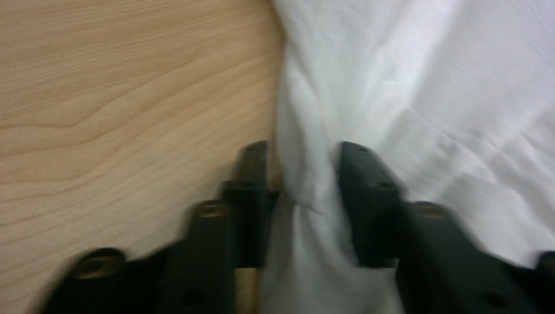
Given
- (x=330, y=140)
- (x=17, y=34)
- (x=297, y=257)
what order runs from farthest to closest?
(x=17, y=34), (x=330, y=140), (x=297, y=257)

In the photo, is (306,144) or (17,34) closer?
(306,144)

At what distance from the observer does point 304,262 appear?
0.282 ft

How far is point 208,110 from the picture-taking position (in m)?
0.130

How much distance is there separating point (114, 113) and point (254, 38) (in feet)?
0.266

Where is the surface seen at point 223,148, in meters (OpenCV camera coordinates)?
(-0.023, -0.004, 0.122)

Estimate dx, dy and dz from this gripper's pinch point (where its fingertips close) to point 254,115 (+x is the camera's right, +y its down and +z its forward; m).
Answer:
(-0.020, -0.027, 0.018)

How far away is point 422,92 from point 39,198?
0.564 ft

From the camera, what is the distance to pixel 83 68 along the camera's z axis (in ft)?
0.446

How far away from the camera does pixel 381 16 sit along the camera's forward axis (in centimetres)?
16.6

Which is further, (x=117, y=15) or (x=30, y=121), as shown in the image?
(x=117, y=15)

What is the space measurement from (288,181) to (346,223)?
0.076 ft

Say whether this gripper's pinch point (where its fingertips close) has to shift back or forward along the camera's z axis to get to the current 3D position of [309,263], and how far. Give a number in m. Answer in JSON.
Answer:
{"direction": "back", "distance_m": 0.028}

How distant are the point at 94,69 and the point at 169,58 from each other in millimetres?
35

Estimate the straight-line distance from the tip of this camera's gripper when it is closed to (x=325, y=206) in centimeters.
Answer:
2.2

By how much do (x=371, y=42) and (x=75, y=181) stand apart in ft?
0.507

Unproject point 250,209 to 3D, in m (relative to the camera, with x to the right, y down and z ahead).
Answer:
(-0.007, 0.014, 0.075)

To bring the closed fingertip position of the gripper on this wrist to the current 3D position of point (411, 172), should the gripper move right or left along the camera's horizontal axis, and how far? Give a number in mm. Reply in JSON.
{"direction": "right", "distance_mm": 42}

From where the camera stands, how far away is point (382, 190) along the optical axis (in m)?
0.074

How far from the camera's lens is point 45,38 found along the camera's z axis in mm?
144

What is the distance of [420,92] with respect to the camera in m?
0.141

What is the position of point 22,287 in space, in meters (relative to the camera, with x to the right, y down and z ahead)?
(-0.083, 0.042, 0.092)

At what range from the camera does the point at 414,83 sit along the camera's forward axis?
5.67 inches

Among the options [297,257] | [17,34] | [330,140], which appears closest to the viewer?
[297,257]

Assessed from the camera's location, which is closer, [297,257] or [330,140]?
[297,257]

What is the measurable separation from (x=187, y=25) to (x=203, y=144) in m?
0.078

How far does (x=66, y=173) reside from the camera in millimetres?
111
